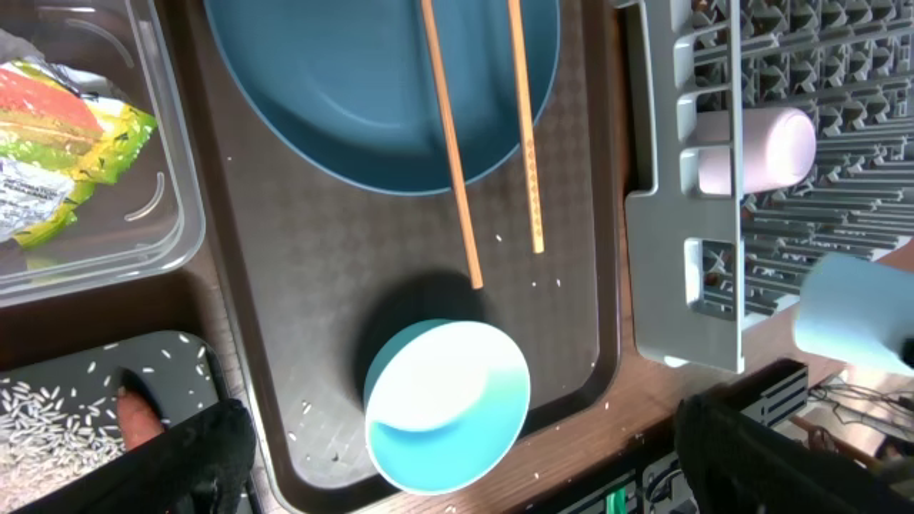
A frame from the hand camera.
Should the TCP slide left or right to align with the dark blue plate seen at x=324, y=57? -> Left!
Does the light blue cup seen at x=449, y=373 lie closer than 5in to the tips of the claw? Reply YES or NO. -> NO.
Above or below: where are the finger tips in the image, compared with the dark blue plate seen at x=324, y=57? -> Below.
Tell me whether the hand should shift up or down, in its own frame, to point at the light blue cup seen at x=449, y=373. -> Down.
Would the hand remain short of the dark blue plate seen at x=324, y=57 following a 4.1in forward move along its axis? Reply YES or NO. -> YES.
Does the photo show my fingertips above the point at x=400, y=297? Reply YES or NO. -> NO.
